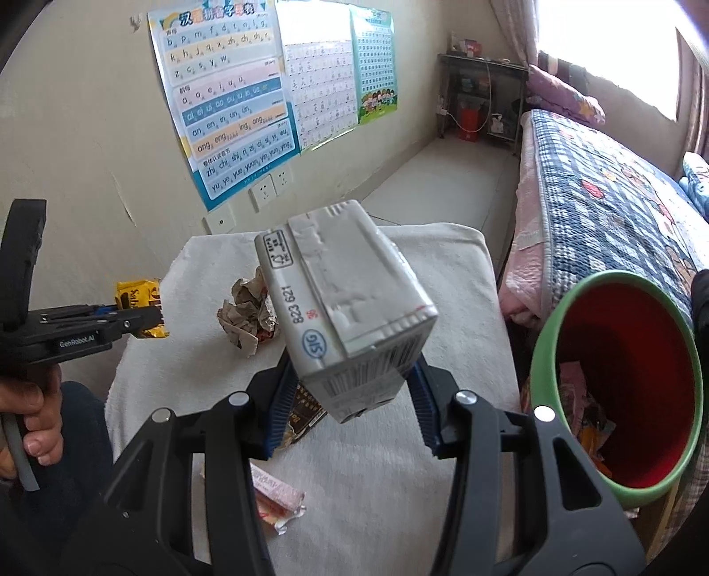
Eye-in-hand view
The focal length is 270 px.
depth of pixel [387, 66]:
1050 mm
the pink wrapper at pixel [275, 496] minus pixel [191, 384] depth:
-111 mm
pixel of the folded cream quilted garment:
can't see any folded cream quilted garment
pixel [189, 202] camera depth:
597 mm
